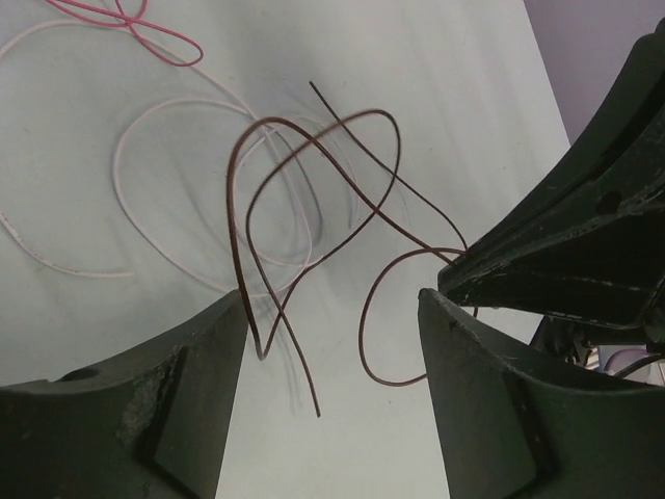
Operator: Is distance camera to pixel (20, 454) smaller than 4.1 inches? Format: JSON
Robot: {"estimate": true}
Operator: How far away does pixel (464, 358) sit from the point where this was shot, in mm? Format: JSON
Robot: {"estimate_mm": 99}
